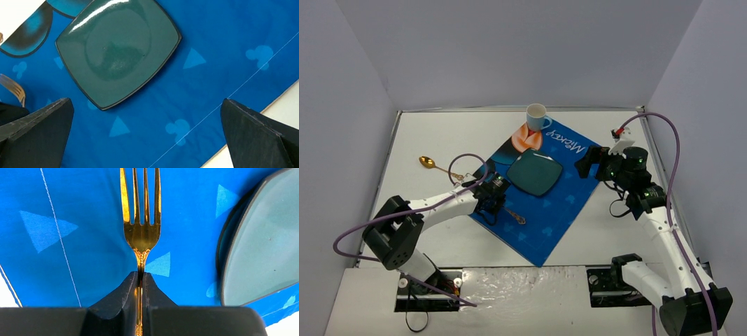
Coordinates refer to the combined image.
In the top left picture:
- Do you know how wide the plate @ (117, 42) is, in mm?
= 186
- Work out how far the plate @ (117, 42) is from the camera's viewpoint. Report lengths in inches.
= 16.1
